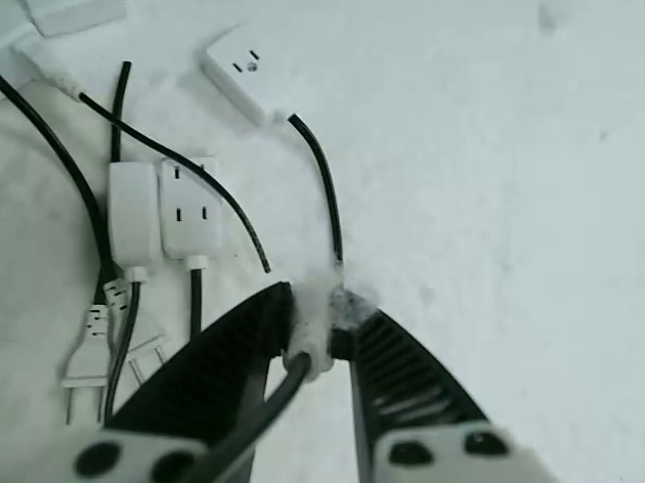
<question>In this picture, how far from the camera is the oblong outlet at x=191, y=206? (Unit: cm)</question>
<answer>Roughly 22.6 centimetres.</answer>
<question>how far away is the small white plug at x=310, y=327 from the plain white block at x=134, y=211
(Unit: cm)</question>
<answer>Roughly 13.2 centimetres.</answer>
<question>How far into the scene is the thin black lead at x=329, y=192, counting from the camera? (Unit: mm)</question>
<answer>Roughly 257 millimetres.</answer>
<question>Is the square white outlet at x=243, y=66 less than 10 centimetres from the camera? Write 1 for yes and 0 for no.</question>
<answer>0</answer>
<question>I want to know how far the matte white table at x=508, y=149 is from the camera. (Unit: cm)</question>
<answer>Roughly 28.4 centimetres.</answer>
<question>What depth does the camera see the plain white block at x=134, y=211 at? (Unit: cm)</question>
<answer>Roughly 21.5 centimetres.</answer>
